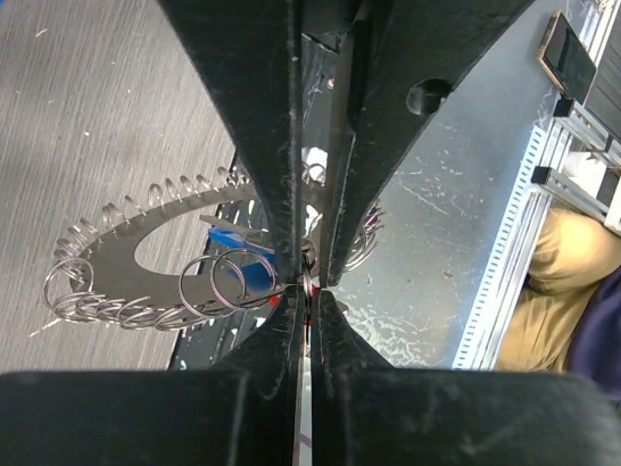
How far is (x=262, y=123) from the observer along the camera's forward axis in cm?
9.1

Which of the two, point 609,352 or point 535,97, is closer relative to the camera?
point 535,97

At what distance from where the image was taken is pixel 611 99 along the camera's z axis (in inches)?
100.61

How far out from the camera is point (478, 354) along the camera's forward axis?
752 mm

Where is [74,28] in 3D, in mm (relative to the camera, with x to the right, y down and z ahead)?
(-182, -157, 344)

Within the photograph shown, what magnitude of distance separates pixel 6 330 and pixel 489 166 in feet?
2.047

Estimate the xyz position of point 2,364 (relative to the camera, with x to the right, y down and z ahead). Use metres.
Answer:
(-0.254, 0.108, 0.361)

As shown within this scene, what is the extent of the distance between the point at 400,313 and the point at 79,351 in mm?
402

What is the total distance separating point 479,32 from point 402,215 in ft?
1.703

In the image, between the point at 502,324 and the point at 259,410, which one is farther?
the point at 502,324

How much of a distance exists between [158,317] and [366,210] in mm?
88

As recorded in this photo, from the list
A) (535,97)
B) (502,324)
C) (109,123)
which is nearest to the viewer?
(109,123)

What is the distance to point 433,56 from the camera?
0.248ft

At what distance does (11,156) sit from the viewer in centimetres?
33.7

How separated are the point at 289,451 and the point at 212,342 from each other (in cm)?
42.4

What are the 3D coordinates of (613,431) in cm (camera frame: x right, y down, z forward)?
(2.2, 1.4, 3.2)

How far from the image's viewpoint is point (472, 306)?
714mm

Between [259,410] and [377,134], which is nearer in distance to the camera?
[259,410]

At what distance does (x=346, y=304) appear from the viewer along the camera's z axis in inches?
21.90

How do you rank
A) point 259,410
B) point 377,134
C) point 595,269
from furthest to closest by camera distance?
point 595,269 → point 377,134 → point 259,410

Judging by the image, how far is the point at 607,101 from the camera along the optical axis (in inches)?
100.16

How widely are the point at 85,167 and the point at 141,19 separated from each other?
13.0cm

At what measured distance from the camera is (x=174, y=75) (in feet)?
1.287
